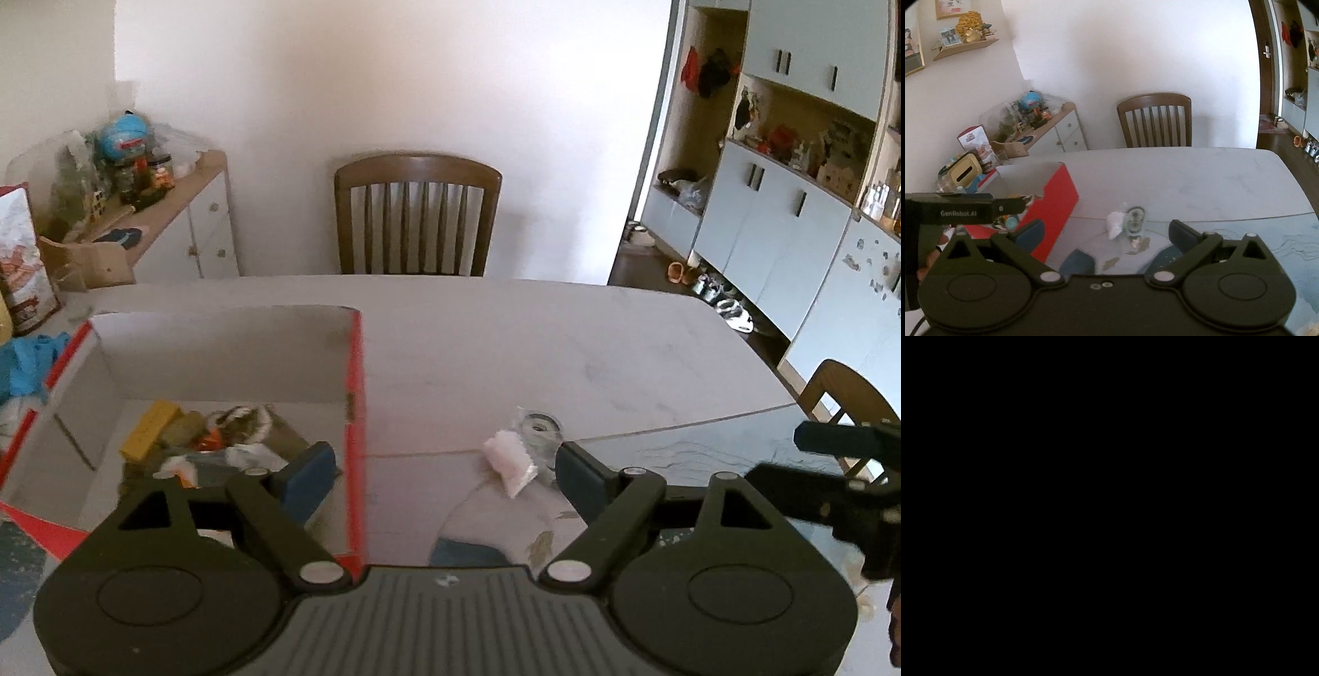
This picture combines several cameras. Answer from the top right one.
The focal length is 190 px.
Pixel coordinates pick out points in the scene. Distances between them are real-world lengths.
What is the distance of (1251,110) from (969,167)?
5.282 feet

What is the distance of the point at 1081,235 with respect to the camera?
1.263 feet

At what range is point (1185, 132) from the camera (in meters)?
1.085

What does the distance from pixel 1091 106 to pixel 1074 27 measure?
56.6 centimetres

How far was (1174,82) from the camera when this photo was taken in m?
1.014

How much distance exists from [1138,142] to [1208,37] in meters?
0.830

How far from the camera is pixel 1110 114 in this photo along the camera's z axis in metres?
1.252

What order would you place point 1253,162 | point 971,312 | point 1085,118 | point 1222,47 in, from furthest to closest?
point 1085,118 → point 1222,47 → point 1253,162 → point 971,312

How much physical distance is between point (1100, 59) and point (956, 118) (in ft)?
2.970

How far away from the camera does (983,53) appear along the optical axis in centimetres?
81.7

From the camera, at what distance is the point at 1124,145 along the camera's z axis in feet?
4.483

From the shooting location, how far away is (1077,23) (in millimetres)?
900

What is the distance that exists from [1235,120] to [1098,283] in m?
1.349

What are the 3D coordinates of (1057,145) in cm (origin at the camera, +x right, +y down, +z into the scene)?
(-29.2, -17.7, 107.5)

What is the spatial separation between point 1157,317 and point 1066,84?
1.357 meters

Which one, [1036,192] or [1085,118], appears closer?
[1036,192]

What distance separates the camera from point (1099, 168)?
579 millimetres

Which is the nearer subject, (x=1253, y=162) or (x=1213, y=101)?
(x=1253, y=162)

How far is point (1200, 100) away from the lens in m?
1.033

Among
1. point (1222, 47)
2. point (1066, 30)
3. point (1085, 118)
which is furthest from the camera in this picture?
point (1085, 118)

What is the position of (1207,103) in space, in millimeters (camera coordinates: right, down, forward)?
(620, -458, 1030)

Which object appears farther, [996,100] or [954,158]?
[996,100]

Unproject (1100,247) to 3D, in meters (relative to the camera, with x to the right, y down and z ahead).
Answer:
(-0.016, 0.135, 0.350)
